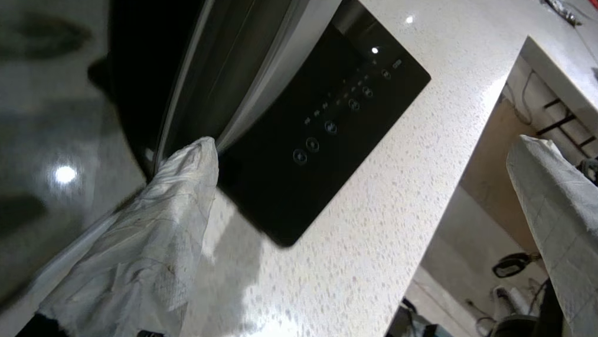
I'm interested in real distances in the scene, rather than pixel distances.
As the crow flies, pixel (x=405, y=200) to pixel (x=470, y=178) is 1325 mm.
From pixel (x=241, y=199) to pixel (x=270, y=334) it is 93 mm.
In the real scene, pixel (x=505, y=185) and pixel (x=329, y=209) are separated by 1595 mm, point to point.
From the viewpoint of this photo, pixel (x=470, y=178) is 1533 mm away.
